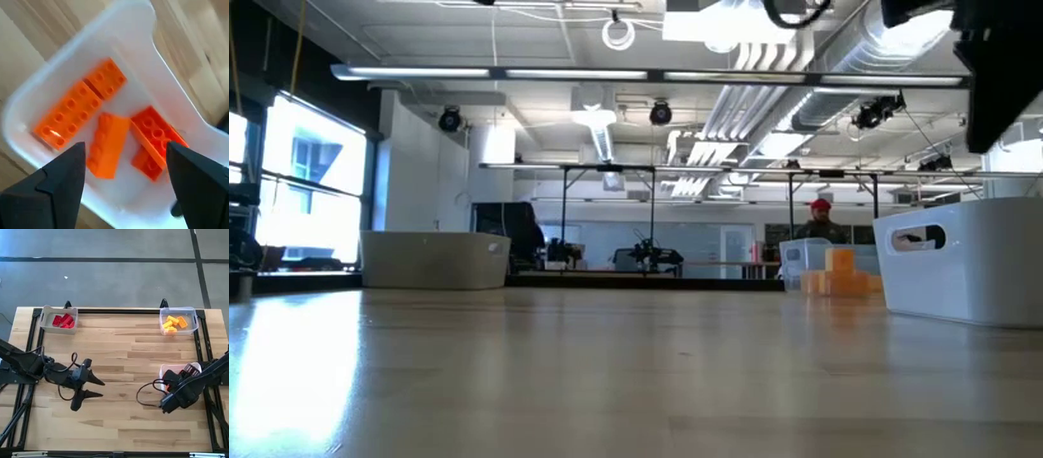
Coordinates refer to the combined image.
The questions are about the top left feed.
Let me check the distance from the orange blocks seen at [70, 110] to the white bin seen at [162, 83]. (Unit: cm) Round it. 12 cm
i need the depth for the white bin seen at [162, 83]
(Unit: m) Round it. 0.24 m
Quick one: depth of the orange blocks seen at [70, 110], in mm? 190 mm
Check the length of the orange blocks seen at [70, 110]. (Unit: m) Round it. 0.06 m
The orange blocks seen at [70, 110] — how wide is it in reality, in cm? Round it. 3 cm
